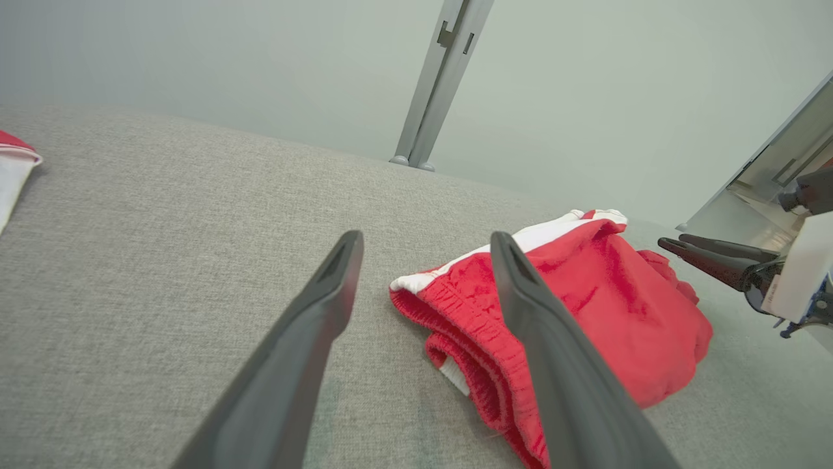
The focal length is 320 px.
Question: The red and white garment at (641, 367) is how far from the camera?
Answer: about 0.196 m

